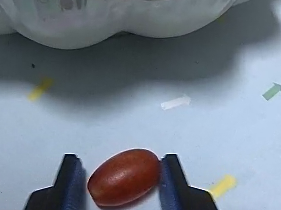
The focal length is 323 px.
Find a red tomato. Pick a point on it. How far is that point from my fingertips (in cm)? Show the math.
Where the fingertips would meet: pixel (121, 169), depth ≈ 12.9 cm
Red tomato: pixel (123, 177), depth ≈ 11.3 cm
Forward = object depth - fingertip depth = 11.3 - 12.9 = -1.6 cm
Right of the fingertips ≈ 0.1 cm
Down from the fingertips ≈ -0.1 cm
Distance = √(forward² + right² + down²) = √((-1.6)² + 0.1² + (-0.1)²) = 1.6 cm
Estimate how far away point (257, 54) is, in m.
0.173
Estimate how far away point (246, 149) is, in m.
0.134
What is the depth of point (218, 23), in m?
0.189
